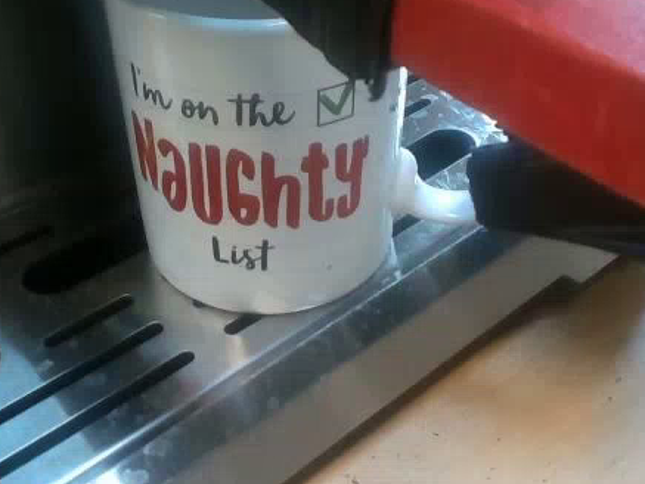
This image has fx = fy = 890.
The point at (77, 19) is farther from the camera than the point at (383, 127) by 51 millimeters.
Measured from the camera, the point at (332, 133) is 220 millimeters away.
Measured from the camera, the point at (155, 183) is 237 millimeters away.
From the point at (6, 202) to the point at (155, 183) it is 86 millimeters.
